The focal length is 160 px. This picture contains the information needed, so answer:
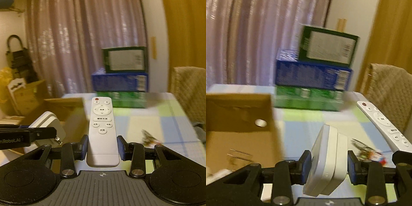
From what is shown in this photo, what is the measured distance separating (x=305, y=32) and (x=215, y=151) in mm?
448

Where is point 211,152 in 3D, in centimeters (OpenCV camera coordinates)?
(-27.2, 12.7, 37.0)

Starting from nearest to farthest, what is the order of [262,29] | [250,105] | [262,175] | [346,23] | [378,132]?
1. [262,175]
2. [250,105]
3. [378,132]
4. [346,23]
5. [262,29]

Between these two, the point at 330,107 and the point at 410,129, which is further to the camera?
the point at 410,129

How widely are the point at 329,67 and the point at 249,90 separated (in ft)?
1.249

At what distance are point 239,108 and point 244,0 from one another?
1.224m

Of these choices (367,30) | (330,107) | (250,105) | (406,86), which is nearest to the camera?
(250,105)

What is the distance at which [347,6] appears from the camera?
1.000 m

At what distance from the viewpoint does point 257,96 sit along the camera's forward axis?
425mm

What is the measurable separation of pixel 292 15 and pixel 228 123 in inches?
49.03

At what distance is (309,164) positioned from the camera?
0.124 meters

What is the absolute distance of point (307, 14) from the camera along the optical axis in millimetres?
1383

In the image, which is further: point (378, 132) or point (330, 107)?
point (330, 107)

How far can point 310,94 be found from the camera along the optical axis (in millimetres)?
611

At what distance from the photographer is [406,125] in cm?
105.1

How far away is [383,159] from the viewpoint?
39.1 cm

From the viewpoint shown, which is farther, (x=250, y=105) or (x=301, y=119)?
(x=301, y=119)

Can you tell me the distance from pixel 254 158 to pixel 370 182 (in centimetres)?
37.7

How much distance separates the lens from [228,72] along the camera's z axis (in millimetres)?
1445

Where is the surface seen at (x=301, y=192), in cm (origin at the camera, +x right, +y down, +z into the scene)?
(-2.2, 19.9, 32.3)

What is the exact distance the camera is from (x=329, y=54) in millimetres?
549

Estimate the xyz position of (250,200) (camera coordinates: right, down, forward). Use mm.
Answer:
(-26, 40, 56)

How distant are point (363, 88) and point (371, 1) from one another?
502 millimetres
